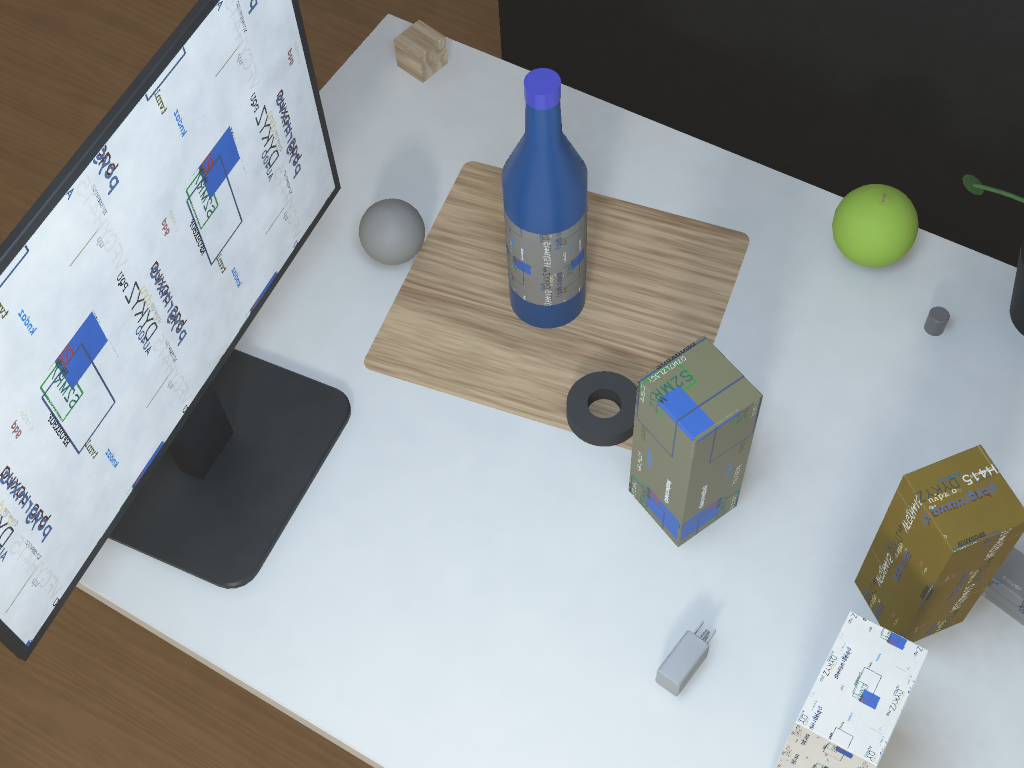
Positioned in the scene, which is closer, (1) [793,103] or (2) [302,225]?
(2) [302,225]

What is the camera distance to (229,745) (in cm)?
174.2

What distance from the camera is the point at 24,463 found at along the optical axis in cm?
92.9

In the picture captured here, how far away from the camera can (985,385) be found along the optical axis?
1255 mm

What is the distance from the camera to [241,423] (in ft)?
4.110

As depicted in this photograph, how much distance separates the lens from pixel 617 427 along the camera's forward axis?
1.224 metres

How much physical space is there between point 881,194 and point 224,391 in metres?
0.661

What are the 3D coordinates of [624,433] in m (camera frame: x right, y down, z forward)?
(0.104, 0.046, 1.224)

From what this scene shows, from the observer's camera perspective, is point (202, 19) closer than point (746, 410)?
Yes

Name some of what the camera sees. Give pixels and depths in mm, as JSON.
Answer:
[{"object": "block", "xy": [421, 51], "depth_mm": 1456}]

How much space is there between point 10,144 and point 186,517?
135.9cm

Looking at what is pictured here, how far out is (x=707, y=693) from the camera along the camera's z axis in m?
1.110

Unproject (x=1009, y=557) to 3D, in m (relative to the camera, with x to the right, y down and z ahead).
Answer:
(0.421, 0.147, 1.124)

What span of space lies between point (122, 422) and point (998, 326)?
2.696 ft

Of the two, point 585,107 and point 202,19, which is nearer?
point 202,19

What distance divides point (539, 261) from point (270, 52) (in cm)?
31.1

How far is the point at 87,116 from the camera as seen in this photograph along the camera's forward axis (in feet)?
7.669

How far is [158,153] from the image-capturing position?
95.0cm
